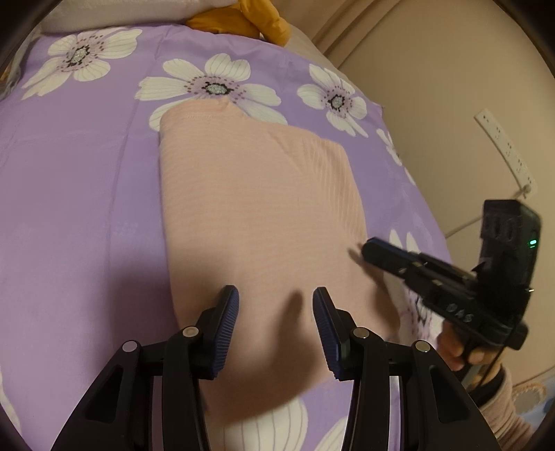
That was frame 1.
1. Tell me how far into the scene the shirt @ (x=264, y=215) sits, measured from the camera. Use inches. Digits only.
5.9
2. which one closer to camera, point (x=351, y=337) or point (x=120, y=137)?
point (x=351, y=337)
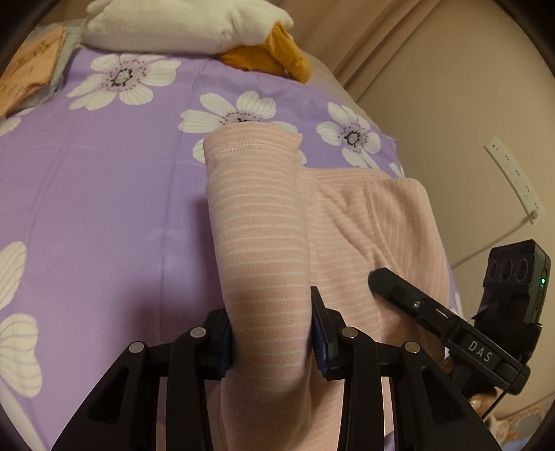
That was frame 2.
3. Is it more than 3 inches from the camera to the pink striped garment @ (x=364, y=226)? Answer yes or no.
yes
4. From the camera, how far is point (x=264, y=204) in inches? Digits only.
3.9
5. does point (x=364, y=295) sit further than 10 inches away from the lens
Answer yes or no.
no
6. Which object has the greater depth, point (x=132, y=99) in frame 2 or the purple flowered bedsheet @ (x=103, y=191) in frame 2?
point (x=132, y=99) in frame 2
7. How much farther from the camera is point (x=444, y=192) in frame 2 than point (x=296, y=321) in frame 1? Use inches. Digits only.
22.6
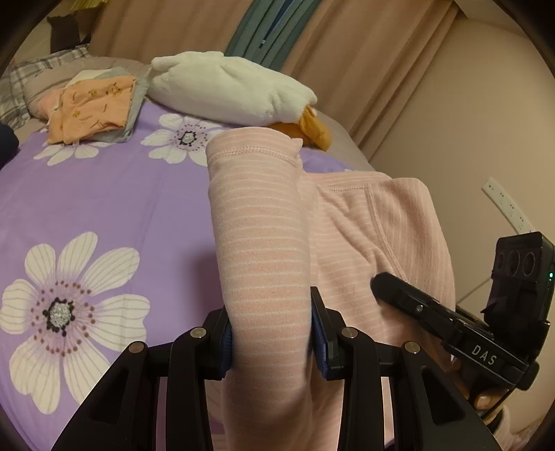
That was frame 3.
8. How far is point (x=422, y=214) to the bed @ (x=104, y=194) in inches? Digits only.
16.3
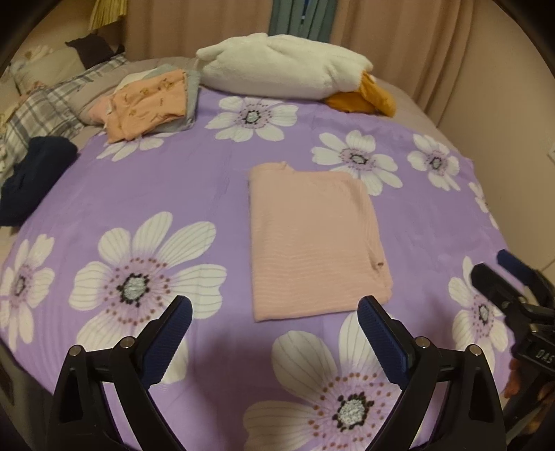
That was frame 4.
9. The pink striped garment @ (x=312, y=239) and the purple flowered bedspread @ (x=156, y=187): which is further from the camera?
purple flowered bedspread
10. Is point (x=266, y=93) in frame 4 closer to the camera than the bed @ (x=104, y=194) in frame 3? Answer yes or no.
no
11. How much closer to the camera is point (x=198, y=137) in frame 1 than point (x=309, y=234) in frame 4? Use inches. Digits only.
4.9
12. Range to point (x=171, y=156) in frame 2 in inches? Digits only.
8.6
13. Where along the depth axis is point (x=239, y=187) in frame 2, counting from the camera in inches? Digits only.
4.0
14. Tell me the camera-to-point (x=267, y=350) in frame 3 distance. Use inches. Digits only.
3.1
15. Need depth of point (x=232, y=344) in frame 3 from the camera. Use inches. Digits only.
3.3
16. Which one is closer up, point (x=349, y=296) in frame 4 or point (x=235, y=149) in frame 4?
point (x=349, y=296) in frame 4
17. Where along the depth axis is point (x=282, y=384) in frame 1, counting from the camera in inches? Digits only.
4.6
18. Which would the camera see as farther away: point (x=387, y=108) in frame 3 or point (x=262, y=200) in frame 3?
point (x=387, y=108) in frame 3
